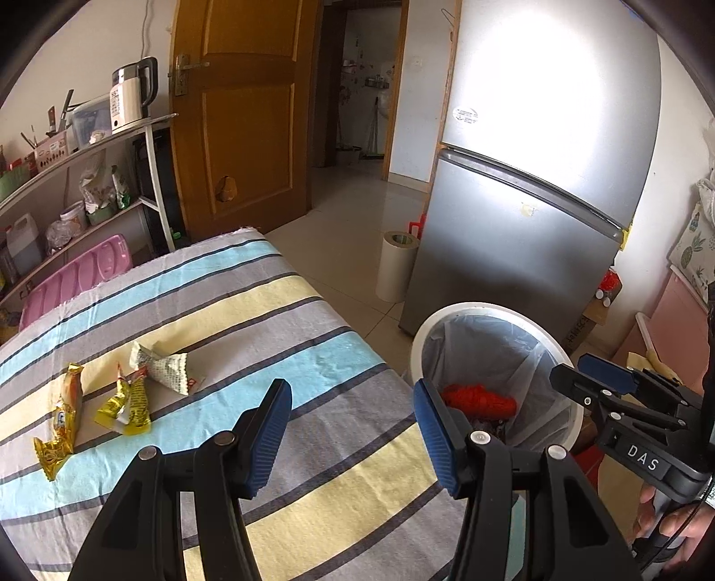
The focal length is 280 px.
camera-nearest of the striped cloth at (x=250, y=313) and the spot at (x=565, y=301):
The striped cloth at (x=250, y=313)
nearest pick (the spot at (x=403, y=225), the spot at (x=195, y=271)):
The spot at (x=195, y=271)
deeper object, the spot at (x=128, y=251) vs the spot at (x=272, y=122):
The spot at (x=272, y=122)
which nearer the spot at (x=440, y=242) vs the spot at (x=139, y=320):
The spot at (x=139, y=320)
